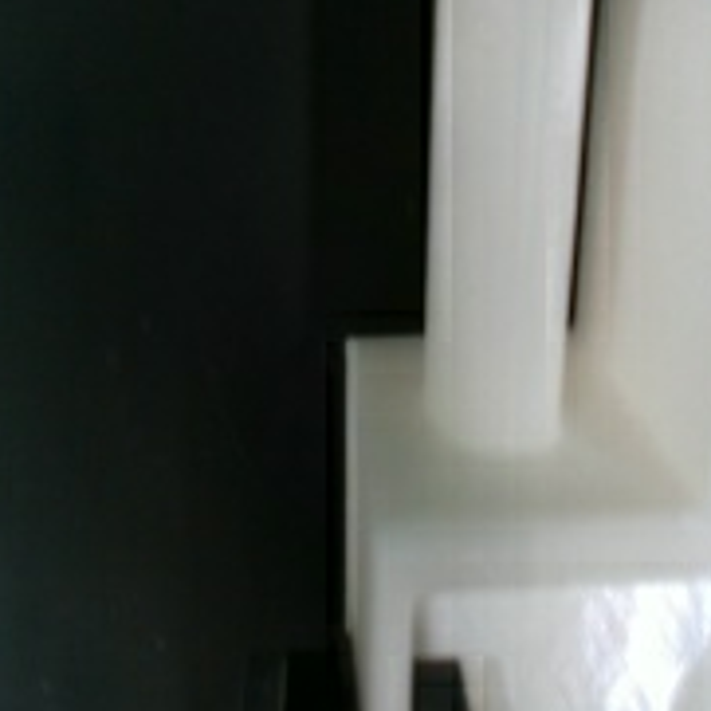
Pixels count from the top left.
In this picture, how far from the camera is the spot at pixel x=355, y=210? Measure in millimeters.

approx. 81 millimeters

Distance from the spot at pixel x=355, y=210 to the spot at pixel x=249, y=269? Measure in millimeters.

approx. 14 millimeters

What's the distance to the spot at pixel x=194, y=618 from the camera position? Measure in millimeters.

approx. 87 millimeters

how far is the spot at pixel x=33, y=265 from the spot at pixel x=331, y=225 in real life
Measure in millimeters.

approx. 38 millimeters

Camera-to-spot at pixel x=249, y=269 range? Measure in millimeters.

approx. 80 millimeters

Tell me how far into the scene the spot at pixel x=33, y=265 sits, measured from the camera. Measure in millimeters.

approx. 76 millimeters

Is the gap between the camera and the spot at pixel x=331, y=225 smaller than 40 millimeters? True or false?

false

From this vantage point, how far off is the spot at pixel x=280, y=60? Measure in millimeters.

approx. 75 millimeters

